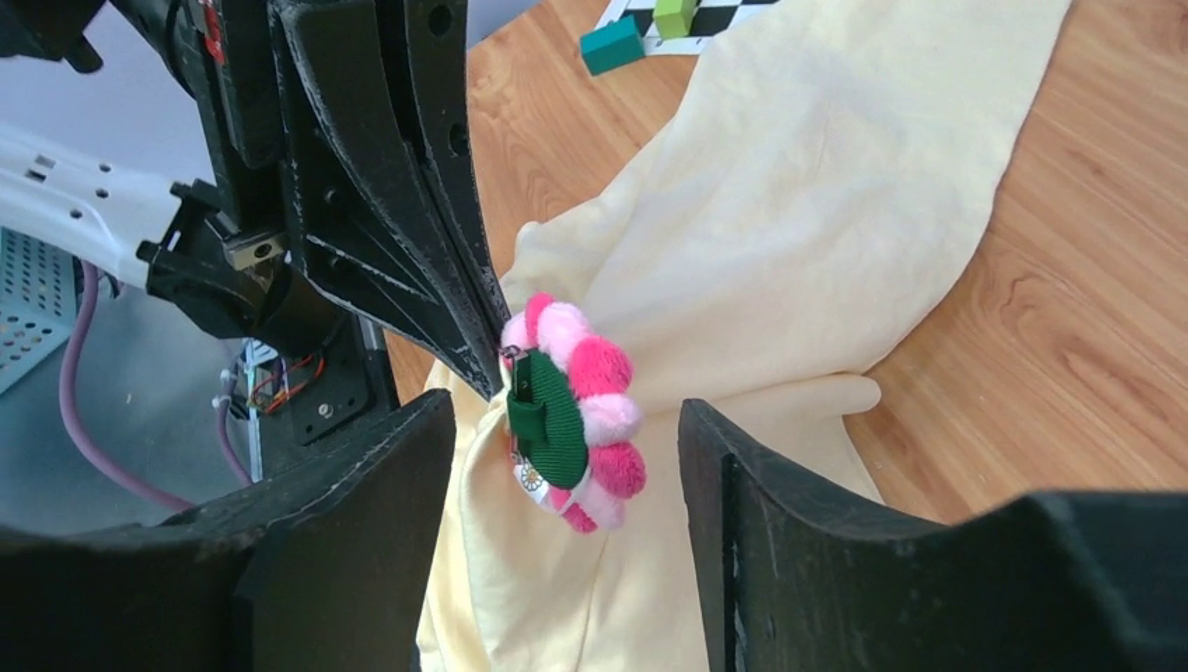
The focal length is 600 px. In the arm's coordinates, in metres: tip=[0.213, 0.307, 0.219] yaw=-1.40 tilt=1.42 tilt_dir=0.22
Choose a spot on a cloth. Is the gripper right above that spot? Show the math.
Cloth: pixel (901, 90)
Going straight down, the gripper lands at: (575, 416)
Error right in the picture ≈ 0.156 m
Error up in the picture ≈ 0.275 m
Picture right, in the arm's axes = (cos(yaw), sin(yaw)) = (cos(-1.40), sin(-1.40)) = (0.170, -0.985)
Picture up, in the arm's axes = (-sin(yaw), cos(yaw)) = (0.985, 0.170)
Move = error right * picture right + error up * picture up = 0.156 * (0.170, -0.985) + 0.275 * (0.985, 0.170) = (0.297, -0.107) m
New position = tip + move = (0.213, 0.307) + (0.297, -0.107) = (0.510, 0.200) m
Distance to move = sqrt(0.297^2 + (-0.107)^2) = 0.316 m
Lined up (within 0.02 m)? 0.316 >= 0.02, so no
